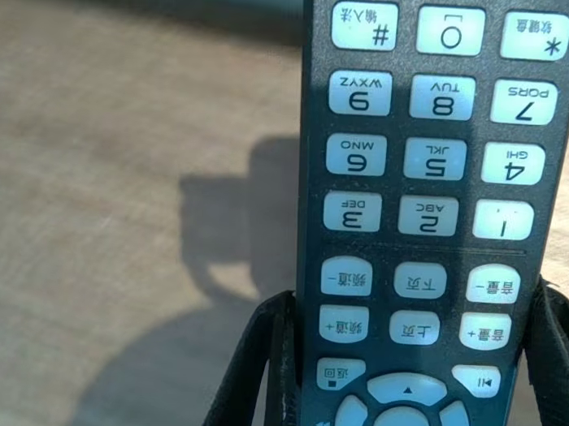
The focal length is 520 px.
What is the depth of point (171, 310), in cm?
15.2
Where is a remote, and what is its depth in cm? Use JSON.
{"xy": [443, 69], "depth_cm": 8.7}
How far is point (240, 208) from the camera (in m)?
0.145
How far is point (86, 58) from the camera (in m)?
0.145
